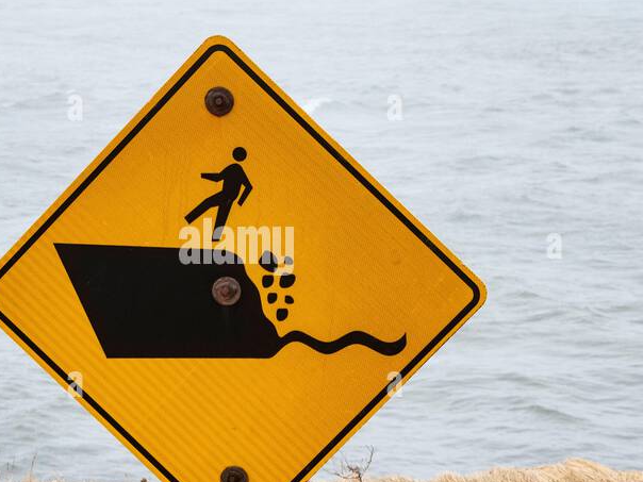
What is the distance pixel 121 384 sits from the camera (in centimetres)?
443

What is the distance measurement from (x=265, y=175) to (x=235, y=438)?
2.63ft

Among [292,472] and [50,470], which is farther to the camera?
[50,470]

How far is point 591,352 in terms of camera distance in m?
38.1

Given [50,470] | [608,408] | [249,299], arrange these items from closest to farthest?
[249,299] → [50,470] → [608,408]

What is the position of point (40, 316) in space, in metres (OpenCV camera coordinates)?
(-0.86, 0.23, 4.46)

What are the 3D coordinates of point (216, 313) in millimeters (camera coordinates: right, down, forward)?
(-314, 216, 4402)

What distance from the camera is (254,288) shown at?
440 cm

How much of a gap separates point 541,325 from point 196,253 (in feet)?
121

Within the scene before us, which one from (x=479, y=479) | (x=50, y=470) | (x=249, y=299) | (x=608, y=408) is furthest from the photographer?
(x=608, y=408)

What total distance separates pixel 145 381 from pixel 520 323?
37.0 metres

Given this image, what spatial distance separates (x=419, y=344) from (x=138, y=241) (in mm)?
900

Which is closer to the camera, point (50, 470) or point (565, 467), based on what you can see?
point (565, 467)

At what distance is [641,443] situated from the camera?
30.8 metres

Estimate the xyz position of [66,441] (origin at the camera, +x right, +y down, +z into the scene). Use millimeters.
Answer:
(-5057, 3970, 28938)

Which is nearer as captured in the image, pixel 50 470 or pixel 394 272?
pixel 394 272

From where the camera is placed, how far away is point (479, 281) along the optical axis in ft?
14.9

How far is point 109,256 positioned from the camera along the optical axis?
4.44 meters

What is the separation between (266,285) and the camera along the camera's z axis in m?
4.41

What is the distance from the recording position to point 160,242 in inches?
174

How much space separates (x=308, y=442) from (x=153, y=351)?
54 centimetres

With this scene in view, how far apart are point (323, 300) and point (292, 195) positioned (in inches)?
13.0

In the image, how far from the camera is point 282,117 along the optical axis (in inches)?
175
